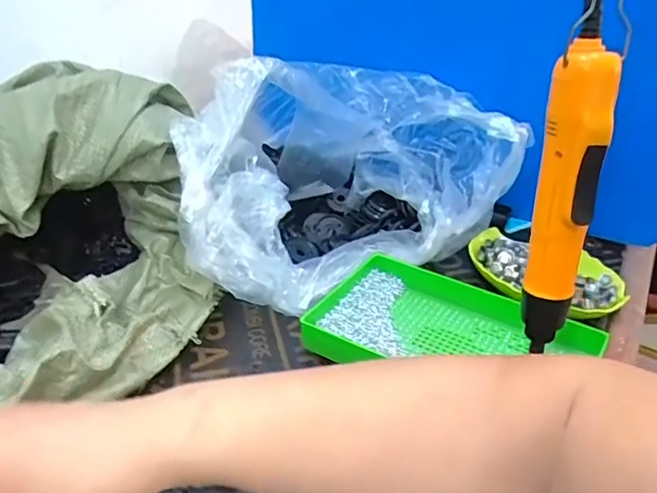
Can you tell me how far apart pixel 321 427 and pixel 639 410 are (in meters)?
0.158

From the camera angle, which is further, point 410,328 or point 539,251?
point 410,328

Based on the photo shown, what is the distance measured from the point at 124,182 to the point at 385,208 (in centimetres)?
30.1

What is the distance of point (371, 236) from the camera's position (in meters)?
0.624

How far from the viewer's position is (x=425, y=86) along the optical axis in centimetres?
71.5

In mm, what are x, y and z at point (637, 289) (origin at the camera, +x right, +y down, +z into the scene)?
(396, 55, 716)

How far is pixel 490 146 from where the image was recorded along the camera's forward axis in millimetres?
683

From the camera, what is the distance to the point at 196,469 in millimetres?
289

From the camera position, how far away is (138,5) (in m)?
0.999

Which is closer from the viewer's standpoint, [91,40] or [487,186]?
[487,186]

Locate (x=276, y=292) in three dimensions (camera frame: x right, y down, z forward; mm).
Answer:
(-49, 43, 529)

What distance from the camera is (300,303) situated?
570 millimetres

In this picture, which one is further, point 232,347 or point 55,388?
point 232,347

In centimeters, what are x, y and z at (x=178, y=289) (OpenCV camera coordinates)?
(-14.9, 4.3, 55.4)

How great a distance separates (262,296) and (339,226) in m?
0.193

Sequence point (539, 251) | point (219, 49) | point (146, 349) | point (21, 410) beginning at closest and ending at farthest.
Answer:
point (21, 410)
point (539, 251)
point (146, 349)
point (219, 49)

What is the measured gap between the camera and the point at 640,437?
0.871ft

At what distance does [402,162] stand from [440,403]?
43.7cm

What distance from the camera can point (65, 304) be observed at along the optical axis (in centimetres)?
49.3

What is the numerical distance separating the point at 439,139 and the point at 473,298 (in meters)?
0.262

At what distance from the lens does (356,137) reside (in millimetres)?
711

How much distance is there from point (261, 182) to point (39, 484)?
0.356m

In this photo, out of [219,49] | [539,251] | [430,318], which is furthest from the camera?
[219,49]
